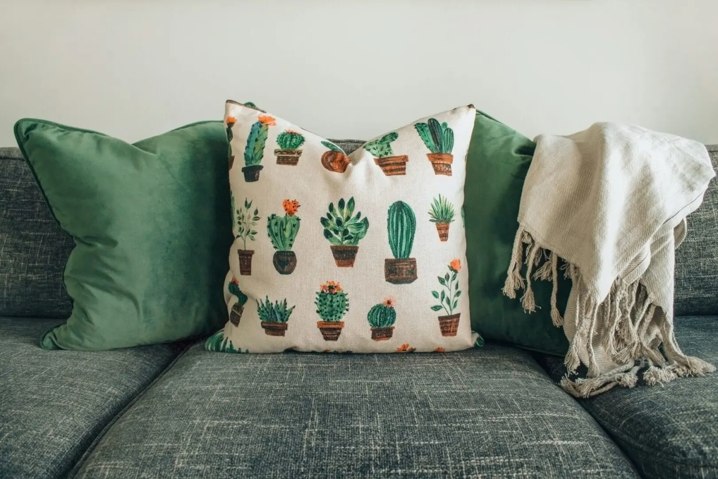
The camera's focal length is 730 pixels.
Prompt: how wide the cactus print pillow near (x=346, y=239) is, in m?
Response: About 0.41 metres

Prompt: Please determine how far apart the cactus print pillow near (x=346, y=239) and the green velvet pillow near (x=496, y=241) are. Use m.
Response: About 0.29 metres

